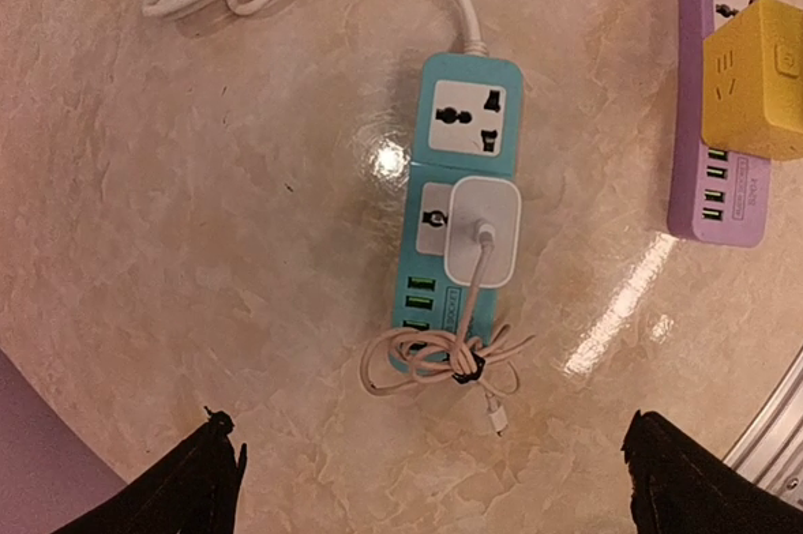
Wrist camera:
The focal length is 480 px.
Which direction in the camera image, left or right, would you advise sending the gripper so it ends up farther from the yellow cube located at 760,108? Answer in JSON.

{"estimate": "left"}

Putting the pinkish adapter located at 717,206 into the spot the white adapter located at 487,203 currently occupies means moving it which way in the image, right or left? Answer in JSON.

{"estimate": "left"}

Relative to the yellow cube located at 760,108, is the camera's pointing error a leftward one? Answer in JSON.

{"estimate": "yes"}

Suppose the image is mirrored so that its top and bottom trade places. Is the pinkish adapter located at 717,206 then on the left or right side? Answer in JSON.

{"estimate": "right"}

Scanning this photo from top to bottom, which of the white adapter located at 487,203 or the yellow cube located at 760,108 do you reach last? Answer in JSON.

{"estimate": "the white adapter"}

